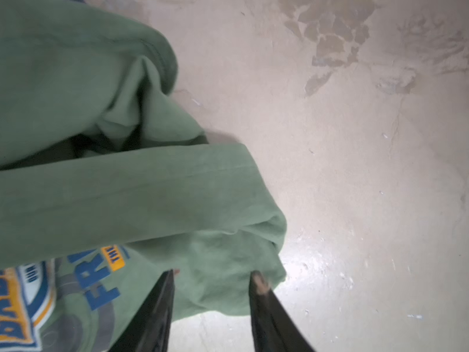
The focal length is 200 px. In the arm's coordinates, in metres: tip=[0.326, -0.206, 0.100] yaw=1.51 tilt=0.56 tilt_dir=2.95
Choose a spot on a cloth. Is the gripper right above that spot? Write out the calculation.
Cloth: pixel (51, 101)
Where the gripper would land: (203, 247)
Gap right in the picture ≈ -0.080 m
Gap up in the picture ≈ 0.084 m
Picture right, in the arm's axes = (cos(yaw), sin(yaw)) = (cos(1.51), sin(1.51)) = (0.061, 0.998)
Picture up, in the arm's axes = (-sin(yaw), cos(yaw)) = (-0.998, 0.061)
Move = gap right × picture right + gap up × picture up = -0.080 × (0.061, 0.998) + 0.084 × (-0.998, 0.061) = (-0.089, -0.075) m
Goal = tip + move = (0.326, -0.206) + (-0.089, -0.075) = (0.237, -0.281) m
Length of the move = √((-0.089)² + (-0.075)²) = 0.116 m
Lined up (within 0.02 m)? 0.116 ≥ 0.02, so no
